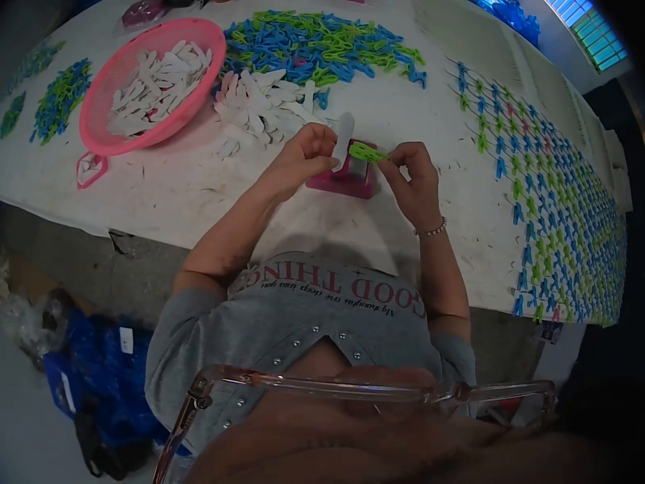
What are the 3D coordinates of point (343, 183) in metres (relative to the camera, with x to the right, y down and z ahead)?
(0.036, -0.098, 0.407)

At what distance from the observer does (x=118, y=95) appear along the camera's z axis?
0.353 meters

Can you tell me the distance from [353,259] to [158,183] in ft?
1.336

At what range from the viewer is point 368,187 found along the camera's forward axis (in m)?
0.418

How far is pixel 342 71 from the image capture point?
43.0cm

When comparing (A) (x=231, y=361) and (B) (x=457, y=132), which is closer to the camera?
(A) (x=231, y=361)

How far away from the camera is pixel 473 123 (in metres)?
0.466

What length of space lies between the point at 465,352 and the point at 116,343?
4.622 ft

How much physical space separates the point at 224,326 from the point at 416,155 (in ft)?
0.943

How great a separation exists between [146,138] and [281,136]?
0.808ft

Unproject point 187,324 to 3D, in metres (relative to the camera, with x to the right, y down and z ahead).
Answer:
(-0.135, 0.084, 0.215)

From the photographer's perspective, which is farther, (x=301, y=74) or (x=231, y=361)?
(x=301, y=74)

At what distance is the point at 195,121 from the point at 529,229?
80.6 centimetres

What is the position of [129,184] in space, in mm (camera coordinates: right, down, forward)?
(-405, -128, 399)

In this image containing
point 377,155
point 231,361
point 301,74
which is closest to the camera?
point 231,361

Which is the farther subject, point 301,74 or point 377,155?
point 301,74

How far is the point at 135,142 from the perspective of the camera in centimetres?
31.2

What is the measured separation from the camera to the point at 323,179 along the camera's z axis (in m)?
0.403

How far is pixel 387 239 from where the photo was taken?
0.446m

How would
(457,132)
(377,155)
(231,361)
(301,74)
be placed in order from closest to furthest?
(231,361)
(377,155)
(301,74)
(457,132)

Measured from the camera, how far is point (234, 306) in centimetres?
25.2

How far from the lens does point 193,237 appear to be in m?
0.408

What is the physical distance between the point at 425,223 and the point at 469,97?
44.3 cm
